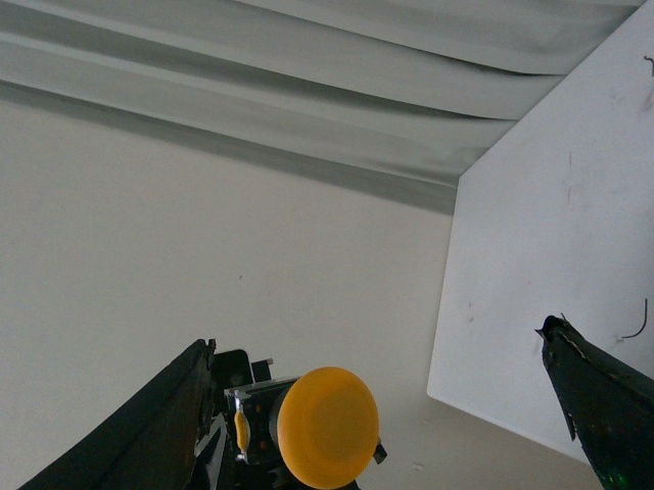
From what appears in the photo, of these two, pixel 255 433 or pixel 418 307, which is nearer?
pixel 255 433

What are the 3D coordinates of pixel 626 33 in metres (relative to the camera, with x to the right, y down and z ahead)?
(0.336, -0.244, 0.454)

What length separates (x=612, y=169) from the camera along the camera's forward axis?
0.43 metres

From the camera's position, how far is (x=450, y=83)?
23.01 inches

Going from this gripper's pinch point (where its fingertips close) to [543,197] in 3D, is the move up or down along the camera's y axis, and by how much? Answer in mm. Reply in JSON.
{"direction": "up", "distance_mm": 95}

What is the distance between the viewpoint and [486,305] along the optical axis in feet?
2.13

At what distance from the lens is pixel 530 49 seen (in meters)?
0.51

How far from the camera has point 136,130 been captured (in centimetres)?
86.2

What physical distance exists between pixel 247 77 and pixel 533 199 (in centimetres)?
47.0

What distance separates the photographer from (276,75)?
2.040 feet

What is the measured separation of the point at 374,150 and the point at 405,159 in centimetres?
7.1

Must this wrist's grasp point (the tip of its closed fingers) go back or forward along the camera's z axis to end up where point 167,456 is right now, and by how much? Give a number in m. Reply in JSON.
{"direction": "back", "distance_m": 0.024}

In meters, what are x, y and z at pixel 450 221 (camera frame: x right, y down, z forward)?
(0.269, -0.064, 0.892)

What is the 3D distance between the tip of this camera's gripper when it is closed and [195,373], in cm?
3.9

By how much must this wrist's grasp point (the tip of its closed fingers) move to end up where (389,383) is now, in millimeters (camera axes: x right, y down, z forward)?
(117, 246, 715)

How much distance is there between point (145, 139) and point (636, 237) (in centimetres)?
86.0

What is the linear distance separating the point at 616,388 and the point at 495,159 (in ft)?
2.38

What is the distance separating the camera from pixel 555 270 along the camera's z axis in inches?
19.41

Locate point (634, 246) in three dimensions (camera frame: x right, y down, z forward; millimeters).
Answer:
(291, -3, 382)

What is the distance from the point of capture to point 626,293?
14.85 inches

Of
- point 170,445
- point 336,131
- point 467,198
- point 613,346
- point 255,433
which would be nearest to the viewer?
point 170,445

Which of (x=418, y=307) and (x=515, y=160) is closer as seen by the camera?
(x=515, y=160)

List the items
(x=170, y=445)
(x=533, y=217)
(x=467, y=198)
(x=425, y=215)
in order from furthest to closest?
(x=425, y=215) > (x=467, y=198) > (x=533, y=217) > (x=170, y=445)

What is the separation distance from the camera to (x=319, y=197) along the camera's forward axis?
0.87 meters

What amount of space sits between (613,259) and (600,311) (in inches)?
2.12

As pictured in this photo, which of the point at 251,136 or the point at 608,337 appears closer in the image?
the point at 608,337

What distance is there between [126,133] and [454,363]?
805 mm
